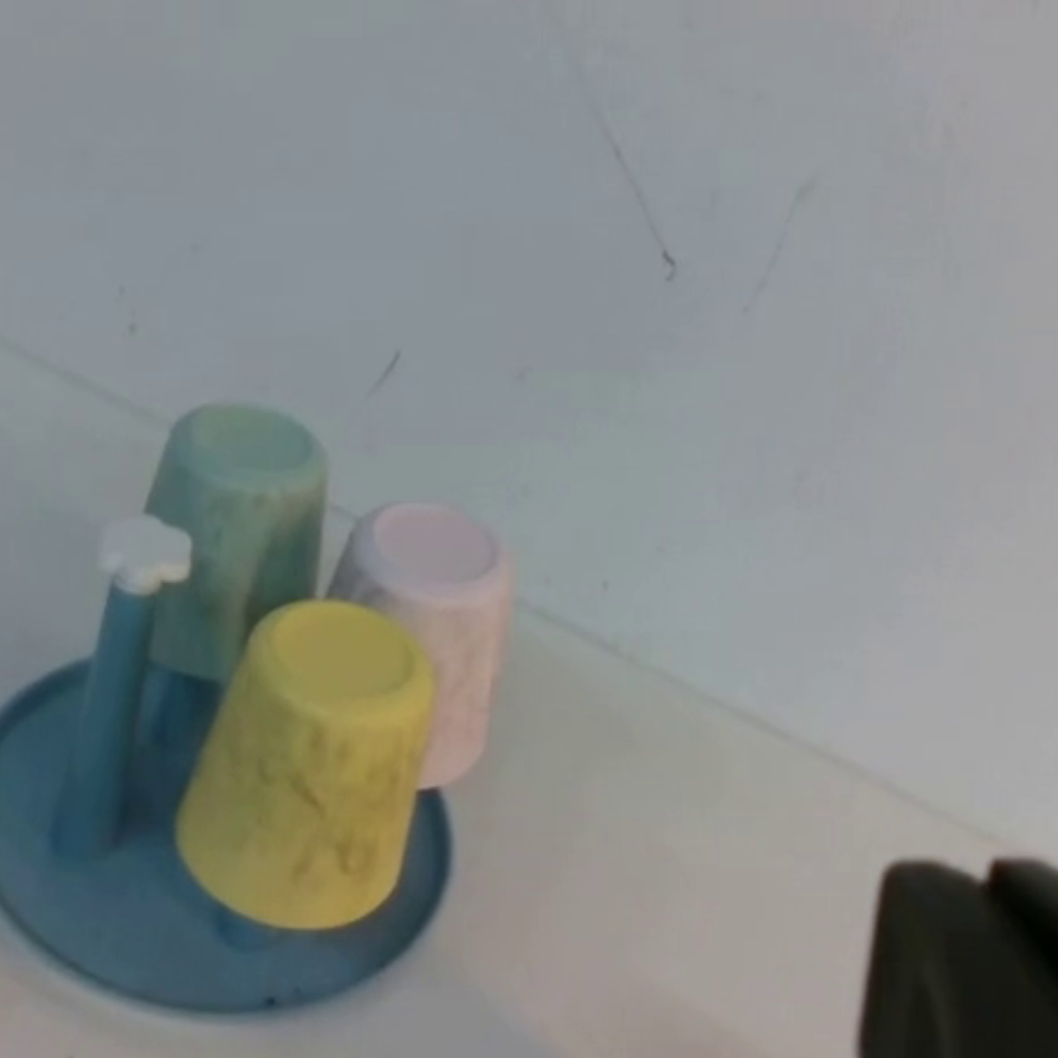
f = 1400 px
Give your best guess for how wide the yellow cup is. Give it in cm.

6.6 cm

